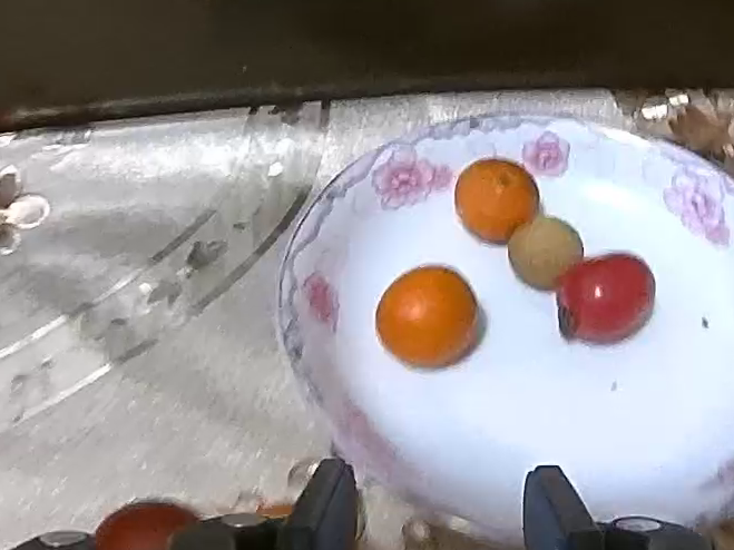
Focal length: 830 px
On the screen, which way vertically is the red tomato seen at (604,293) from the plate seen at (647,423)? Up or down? up
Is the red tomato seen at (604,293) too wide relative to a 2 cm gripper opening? yes
